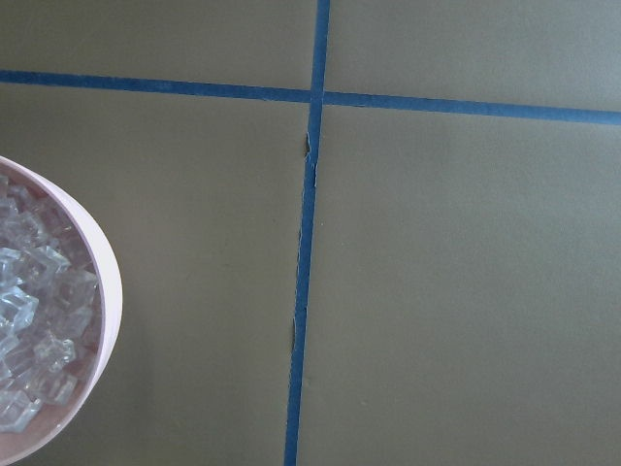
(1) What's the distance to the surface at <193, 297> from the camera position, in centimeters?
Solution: Approx. 36.6 cm
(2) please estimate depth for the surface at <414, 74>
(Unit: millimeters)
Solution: Approx. 358 mm
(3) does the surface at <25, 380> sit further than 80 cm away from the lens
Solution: No
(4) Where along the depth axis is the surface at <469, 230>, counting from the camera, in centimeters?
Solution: Approx. 36.3 cm
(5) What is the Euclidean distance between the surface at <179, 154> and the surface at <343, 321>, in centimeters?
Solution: Approx. 18.9 cm
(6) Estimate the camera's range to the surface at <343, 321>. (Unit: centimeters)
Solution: Approx. 36.7 cm
